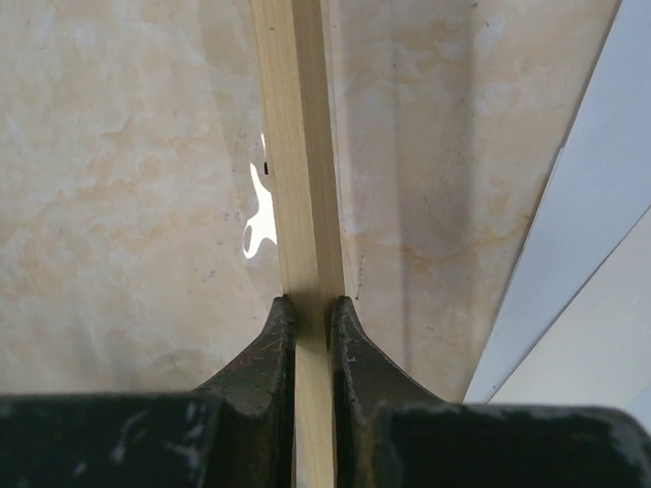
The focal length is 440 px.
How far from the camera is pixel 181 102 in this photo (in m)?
0.219

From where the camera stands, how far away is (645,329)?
152 millimetres

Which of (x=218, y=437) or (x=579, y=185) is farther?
(x=579, y=185)

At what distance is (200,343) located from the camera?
254 mm

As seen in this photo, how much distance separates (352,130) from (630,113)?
0.099 m

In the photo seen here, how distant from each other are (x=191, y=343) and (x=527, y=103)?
0.211 metres

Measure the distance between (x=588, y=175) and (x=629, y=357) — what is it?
0.222 feet

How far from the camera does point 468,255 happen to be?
0.579 ft

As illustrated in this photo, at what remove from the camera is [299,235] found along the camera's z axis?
0.124 meters

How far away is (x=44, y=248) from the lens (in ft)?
0.975

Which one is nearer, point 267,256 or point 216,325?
point 267,256

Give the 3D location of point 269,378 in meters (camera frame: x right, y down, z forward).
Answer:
(-0.011, 0.025, 0.082)

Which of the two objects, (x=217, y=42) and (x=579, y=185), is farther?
(x=217, y=42)

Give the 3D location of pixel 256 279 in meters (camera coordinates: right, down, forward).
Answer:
(-0.035, 0.018, 0.226)

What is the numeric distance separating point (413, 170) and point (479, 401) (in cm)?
10.2

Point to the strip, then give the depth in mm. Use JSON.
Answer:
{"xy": [298, 153], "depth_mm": 117}

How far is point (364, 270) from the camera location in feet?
0.650

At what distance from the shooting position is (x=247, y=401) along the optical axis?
0.069 m
